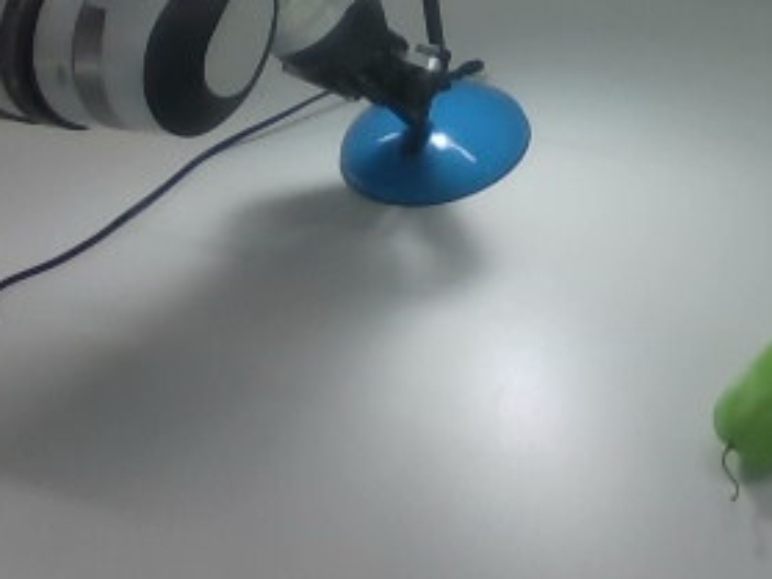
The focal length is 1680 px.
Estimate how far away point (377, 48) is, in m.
1.07
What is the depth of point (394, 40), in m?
1.09
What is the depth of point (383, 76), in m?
1.11
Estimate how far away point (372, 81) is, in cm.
110.2
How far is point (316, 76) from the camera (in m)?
1.07
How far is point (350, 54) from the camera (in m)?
1.05
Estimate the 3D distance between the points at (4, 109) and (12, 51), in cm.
4.8
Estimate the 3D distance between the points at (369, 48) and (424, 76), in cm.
4.9
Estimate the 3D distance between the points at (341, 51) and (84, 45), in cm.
19.5
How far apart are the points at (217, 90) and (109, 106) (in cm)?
5.8
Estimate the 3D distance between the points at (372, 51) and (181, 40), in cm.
20.2
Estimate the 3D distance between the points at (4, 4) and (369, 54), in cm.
23.7
